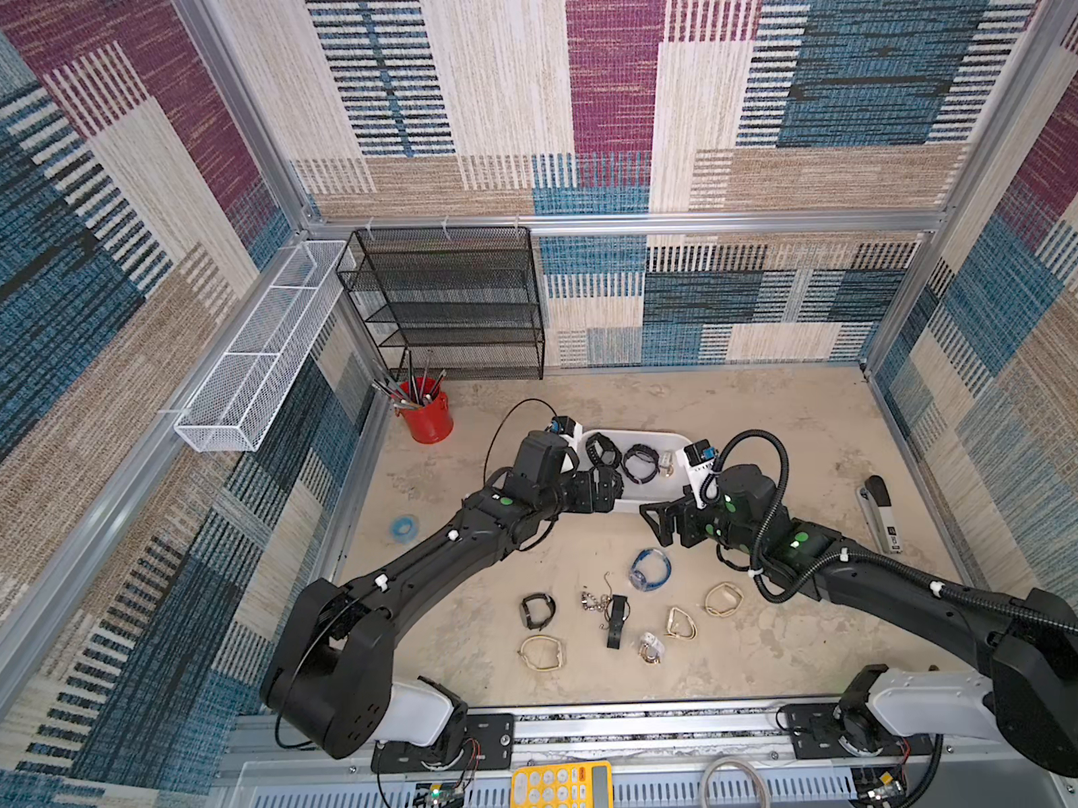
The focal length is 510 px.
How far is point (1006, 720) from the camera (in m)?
0.448
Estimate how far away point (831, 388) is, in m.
1.206
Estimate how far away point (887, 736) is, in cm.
64.1
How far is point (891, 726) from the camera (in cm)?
62.6
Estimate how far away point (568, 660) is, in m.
0.827
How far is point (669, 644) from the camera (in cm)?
83.2
